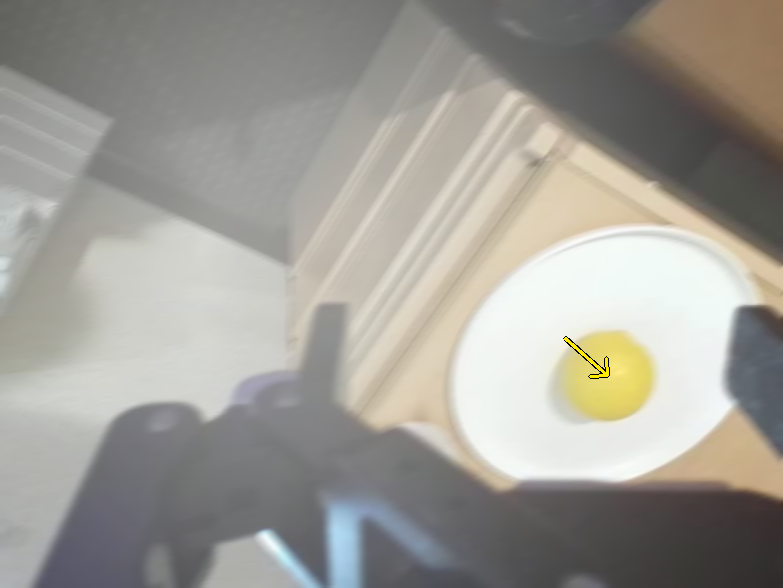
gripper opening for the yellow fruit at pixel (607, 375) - 76 mm
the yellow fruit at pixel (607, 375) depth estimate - 560 mm
